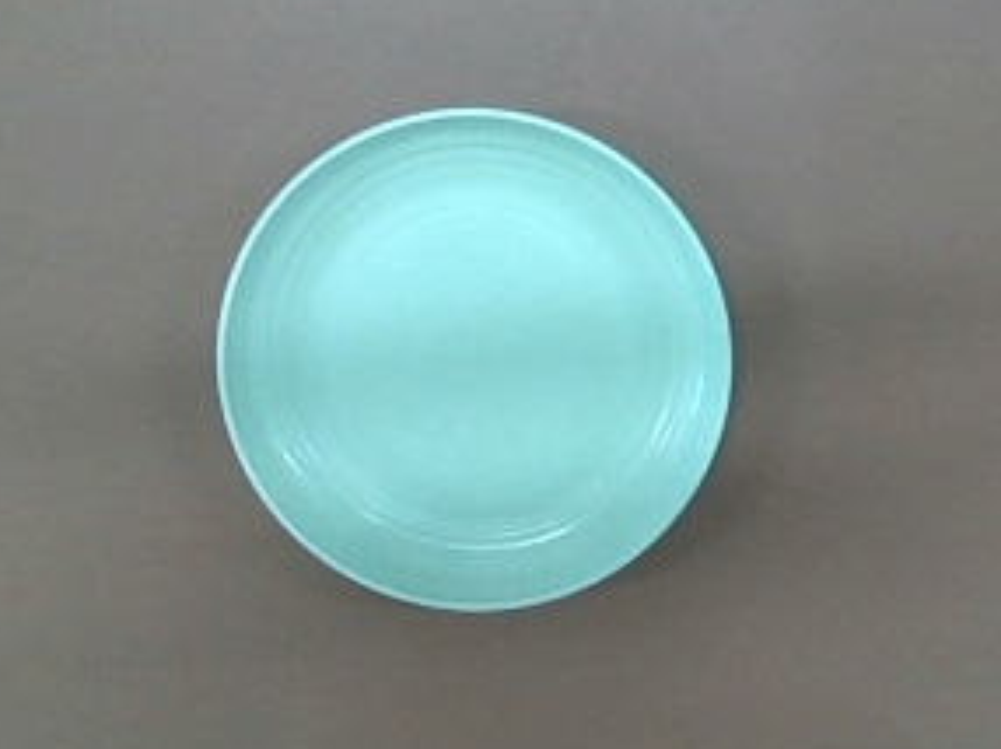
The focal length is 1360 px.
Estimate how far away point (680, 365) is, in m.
0.531
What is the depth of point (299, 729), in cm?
57.5
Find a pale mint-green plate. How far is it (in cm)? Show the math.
Location: (470, 327)
Edges: (294, 181), (653, 539)
Size in the image = sqrt((653 - 294)^2 + (539 - 181)^2) = 507 px
Actual size ≈ 19.7 cm
Distance = focal length * actual size / size in the image = 1360 * 19.7 / 507 = 52.8 cm
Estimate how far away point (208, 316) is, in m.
0.542
